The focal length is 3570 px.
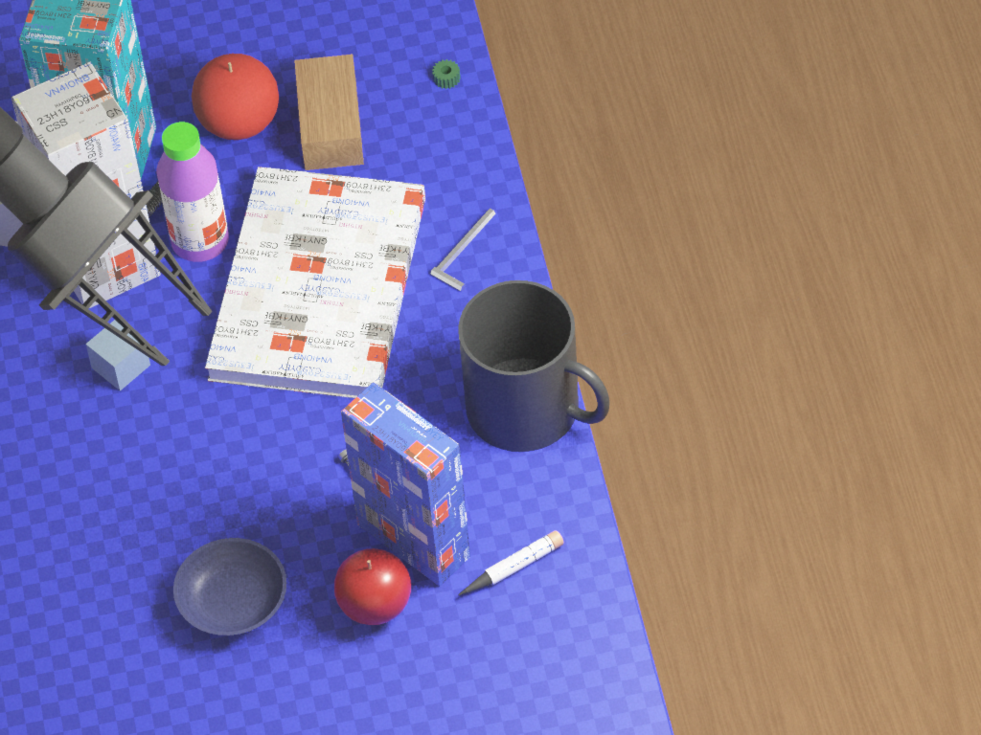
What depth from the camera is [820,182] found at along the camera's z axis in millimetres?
3980

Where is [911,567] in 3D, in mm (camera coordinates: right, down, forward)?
(435, 208, 3689)

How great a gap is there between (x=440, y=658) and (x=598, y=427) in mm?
1067

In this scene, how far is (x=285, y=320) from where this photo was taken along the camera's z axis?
2.931 metres

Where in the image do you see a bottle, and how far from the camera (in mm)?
[191,195], 2919 mm

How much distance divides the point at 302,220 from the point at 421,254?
103 millimetres

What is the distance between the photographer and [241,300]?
2.945m

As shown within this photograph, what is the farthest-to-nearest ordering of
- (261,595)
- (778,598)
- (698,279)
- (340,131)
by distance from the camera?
1. (698,279)
2. (778,598)
3. (340,131)
4. (261,595)

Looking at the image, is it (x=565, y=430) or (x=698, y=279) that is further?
(x=698, y=279)

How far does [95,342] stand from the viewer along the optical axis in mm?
2909

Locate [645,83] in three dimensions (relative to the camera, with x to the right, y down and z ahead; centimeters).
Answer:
(17.7, -32.4, 407.2)

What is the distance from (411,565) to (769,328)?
1136 mm

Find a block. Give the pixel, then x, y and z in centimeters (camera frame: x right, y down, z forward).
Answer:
(329, 112), at (-13.7, -21.7, 303.0)

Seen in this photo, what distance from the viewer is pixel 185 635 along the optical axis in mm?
2787

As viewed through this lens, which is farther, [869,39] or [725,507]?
[869,39]

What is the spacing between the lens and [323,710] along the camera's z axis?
2.743 m

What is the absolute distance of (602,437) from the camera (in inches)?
149.58

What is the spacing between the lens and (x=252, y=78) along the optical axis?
302.0cm

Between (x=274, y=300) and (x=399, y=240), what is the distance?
11.7cm
